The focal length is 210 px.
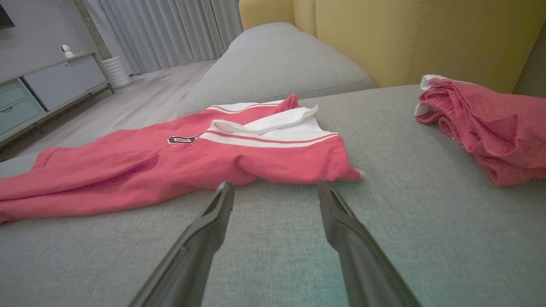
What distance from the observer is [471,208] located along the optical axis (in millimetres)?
147

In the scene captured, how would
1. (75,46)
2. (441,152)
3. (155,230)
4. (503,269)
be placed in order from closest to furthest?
(503,269) < (155,230) < (441,152) < (75,46)

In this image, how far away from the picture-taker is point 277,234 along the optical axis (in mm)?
154

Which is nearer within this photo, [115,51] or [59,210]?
[59,210]

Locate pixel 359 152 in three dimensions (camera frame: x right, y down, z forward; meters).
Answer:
(0.087, -0.018, 0.212)

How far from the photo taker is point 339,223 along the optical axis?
0.080 m

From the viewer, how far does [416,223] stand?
14.5 centimetres

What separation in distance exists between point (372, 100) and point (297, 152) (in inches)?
7.89

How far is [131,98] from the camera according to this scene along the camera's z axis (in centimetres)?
221.2

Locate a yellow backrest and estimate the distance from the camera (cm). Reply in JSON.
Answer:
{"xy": [405, 39], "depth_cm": 45.0}

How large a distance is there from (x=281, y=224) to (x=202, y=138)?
14.3 centimetres

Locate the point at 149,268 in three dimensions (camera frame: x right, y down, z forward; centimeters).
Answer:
(-9.0, 7.1, 15.0)

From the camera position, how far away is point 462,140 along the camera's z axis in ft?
0.550

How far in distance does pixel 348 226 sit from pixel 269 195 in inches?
4.32

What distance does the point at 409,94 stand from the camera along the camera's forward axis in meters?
0.322

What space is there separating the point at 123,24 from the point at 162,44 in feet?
1.876

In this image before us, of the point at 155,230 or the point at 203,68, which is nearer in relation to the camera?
the point at 155,230

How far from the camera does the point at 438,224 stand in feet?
0.467
